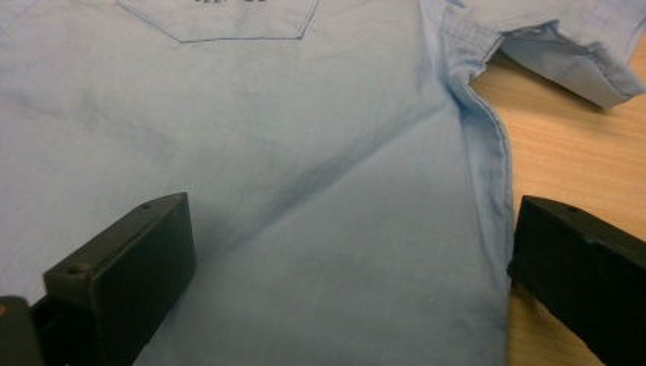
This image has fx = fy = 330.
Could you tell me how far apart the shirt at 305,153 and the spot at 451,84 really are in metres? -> roughly 0.050 meters
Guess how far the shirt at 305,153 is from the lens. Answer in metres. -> It's about 0.098 meters away.
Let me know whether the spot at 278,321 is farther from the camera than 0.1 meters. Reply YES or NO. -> NO.
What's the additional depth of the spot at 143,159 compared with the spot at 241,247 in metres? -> Looks like 0.023 meters.
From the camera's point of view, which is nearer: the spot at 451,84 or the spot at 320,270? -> It's the spot at 320,270.
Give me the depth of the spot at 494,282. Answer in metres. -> The depth is 0.077 meters.
